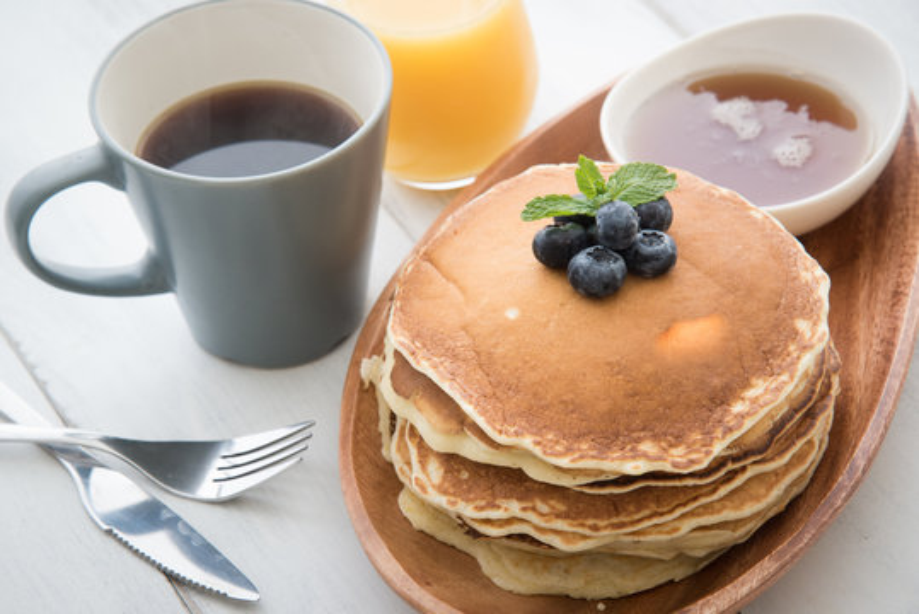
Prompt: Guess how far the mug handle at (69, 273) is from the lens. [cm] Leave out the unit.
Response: 46.1

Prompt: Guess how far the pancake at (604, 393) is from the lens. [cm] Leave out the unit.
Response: 40.4

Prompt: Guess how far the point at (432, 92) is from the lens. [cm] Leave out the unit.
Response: 50.8

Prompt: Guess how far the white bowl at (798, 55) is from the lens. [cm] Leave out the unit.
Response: 52.3

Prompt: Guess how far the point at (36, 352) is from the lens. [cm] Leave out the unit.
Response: 49.7

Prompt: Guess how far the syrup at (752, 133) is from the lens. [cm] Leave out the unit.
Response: 51.0

